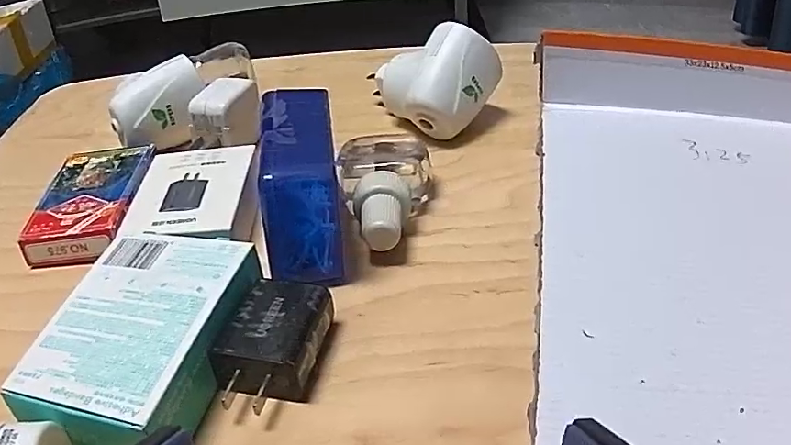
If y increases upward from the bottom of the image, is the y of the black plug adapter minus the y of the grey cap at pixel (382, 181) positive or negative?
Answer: negative
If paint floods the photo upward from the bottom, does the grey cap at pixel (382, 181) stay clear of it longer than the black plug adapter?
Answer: yes
